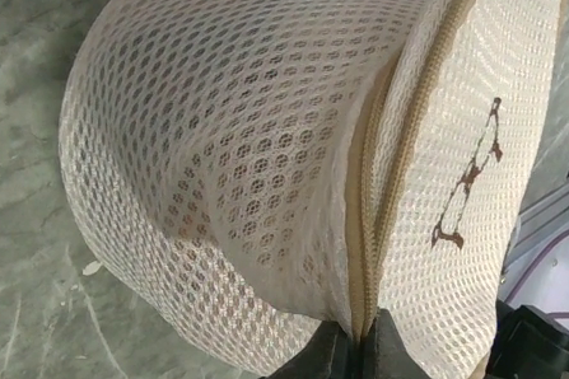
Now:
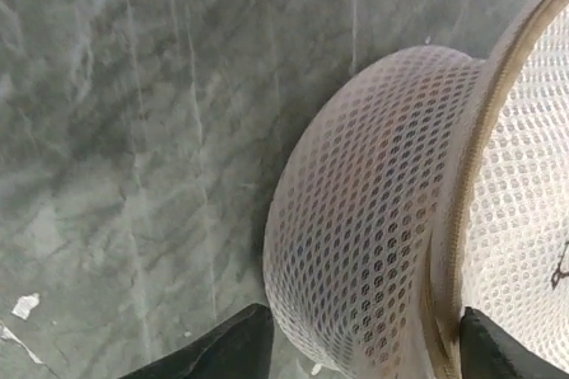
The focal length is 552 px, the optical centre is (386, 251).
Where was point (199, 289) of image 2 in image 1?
out of view
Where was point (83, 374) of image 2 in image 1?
out of view
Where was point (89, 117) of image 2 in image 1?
out of view
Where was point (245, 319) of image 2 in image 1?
on the gripper
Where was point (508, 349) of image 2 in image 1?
on the gripper
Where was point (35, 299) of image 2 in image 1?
out of view
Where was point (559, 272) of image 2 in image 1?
moved
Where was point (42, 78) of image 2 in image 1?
out of view
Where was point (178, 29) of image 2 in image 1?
out of view
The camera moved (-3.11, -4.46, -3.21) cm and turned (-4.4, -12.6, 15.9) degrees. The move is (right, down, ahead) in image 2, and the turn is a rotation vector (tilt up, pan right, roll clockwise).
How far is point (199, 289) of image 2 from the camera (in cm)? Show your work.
Match in image 1: out of view, so can't triangulate
Estimated depth ≈ 21.5 cm
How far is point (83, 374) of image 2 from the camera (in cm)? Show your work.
Match in image 1: out of view, so can't triangulate
Estimated depth ≈ 19.1 cm
